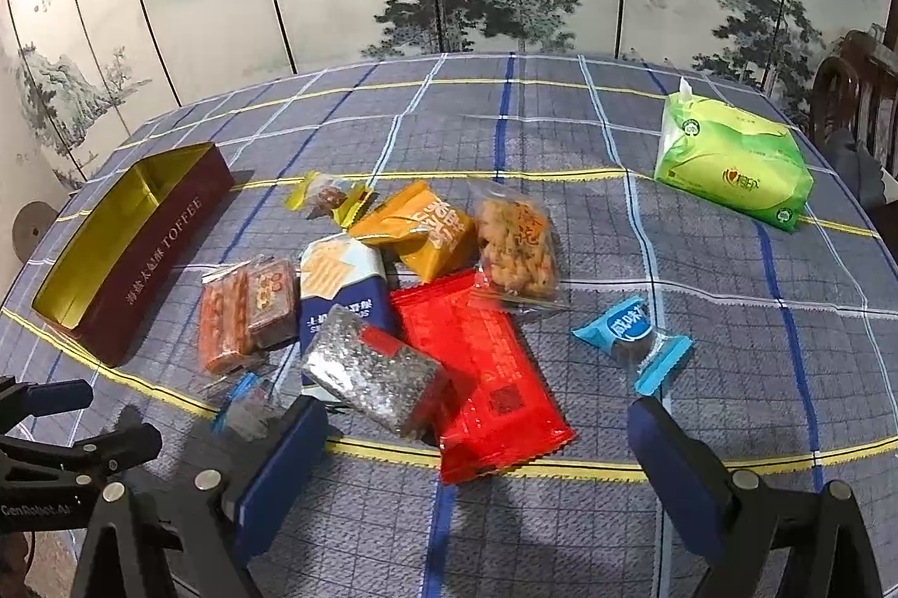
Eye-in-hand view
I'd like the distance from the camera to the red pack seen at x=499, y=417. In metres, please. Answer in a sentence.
The distance between the lens and the red pack seen at x=499, y=417 is 0.165 m.
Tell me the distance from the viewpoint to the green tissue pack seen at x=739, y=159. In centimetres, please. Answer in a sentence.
The estimated depth of the green tissue pack seen at x=739, y=159 from the camera is 23.2 cm.
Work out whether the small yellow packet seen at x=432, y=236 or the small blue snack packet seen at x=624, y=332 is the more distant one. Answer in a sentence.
As for the small yellow packet seen at x=432, y=236 and the small blue snack packet seen at x=624, y=332, the farther away is the small yellow packet.
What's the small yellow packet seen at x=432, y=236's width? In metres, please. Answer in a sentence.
The breadth of the small yellow packet seen at x=432, y=236 is about 0.044 m.
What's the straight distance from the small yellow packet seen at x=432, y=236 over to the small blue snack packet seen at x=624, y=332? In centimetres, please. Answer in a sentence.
Taking depth into account, the small yellow packet seen at x=432, y=236 and the small blue snack packet seen at x=624, y=332 are 11.7 cm apart.
